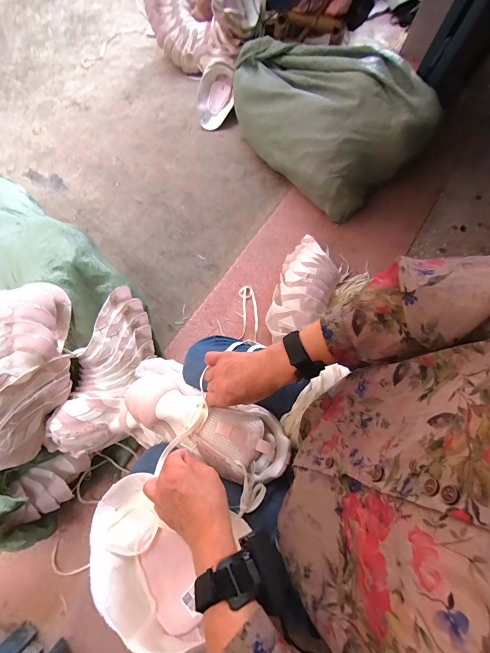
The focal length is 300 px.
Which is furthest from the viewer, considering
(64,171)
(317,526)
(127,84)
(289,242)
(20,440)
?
(127,84)

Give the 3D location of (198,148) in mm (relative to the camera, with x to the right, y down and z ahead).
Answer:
(-205, -787, 1312)

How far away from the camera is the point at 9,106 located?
4.749 ft

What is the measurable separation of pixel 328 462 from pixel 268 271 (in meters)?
0.807

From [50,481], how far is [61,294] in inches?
17.34

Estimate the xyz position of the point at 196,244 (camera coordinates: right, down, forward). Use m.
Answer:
(-0.182, -0.305, 1.113)

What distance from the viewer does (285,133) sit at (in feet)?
3.439

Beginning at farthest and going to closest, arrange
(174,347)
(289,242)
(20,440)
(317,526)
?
(289,242), (174,347), (20,440), (317,526)

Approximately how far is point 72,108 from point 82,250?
108.6cm

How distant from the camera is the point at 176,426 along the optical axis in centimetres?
42.7

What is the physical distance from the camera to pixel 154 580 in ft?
1.189

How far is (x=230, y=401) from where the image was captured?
0.377 metres

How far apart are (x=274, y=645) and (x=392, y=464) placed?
0.564 feet

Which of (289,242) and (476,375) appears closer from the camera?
(476,375)

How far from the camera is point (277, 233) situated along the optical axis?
113.3 cm

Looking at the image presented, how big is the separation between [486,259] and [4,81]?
2212mm

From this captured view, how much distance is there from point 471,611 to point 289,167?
1202 mm

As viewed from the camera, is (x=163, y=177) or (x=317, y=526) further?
(x=163, y=177)

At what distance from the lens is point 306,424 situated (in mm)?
436

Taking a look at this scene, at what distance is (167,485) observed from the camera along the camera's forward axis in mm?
327

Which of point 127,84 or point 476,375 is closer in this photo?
point 476,375

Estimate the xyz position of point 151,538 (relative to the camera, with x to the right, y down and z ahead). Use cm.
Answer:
(-12.0, 27.1, 38.0)

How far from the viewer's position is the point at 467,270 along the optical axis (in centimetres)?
27.3
